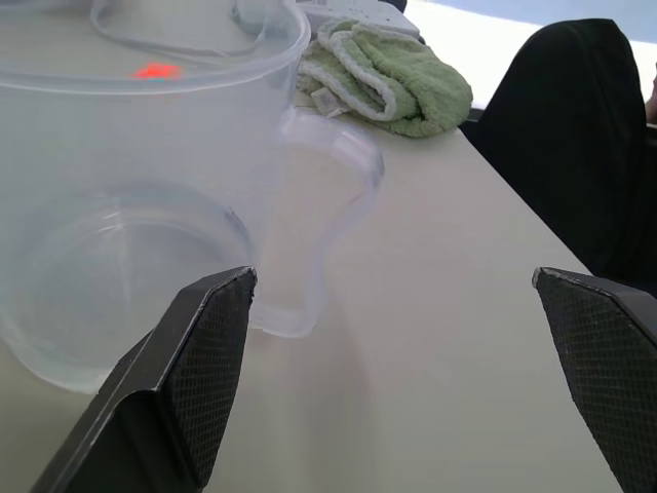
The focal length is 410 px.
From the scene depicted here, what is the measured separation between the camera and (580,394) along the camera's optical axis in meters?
0.079

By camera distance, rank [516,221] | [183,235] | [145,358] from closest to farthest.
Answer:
[145,358] → [183,235] → [516,221]

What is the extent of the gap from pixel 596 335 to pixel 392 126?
0.268 meters

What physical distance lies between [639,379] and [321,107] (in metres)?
0.285

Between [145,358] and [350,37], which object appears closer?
[145,358]

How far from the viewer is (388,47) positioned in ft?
1.197

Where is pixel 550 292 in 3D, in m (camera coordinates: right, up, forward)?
(0.051, -0.011, 0.090)

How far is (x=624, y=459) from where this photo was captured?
0.219 feet

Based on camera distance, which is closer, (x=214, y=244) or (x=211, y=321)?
(x=211, y=321)

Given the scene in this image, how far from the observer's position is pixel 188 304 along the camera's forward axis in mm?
70

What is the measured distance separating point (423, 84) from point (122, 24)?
0.250 m

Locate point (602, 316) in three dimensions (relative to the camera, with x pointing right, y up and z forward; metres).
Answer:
(0.050, -0.013, 0.072)

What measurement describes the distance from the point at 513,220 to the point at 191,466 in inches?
11.14

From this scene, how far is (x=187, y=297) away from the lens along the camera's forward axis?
0.237 ft

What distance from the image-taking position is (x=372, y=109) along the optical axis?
12.36 inches

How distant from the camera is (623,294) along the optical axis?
2.81 inches

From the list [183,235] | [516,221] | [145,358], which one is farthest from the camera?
[516,221]

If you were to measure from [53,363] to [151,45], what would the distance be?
0.270 m

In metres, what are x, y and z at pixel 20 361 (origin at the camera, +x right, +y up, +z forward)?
(-0.100, -0.038, 0.129)

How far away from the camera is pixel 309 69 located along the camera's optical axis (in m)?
0.324

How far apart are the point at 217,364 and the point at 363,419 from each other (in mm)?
93

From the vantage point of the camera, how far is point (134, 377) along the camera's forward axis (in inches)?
2.21

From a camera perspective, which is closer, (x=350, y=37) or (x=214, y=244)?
(x=214, y=244)
